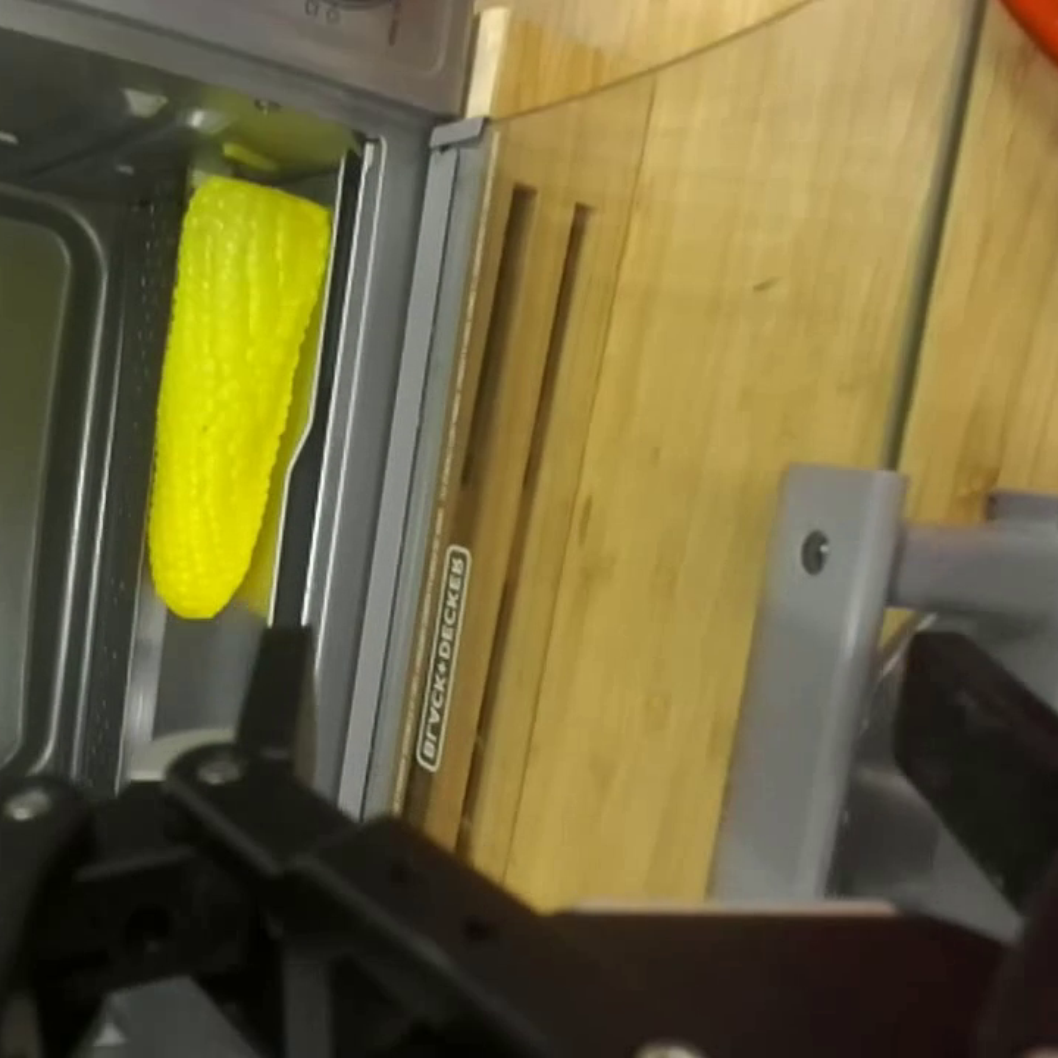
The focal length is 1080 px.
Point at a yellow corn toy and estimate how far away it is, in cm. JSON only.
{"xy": [241, 391], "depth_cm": 36.4}
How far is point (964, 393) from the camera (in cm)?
24.8
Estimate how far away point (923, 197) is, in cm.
25.9
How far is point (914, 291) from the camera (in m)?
0.26
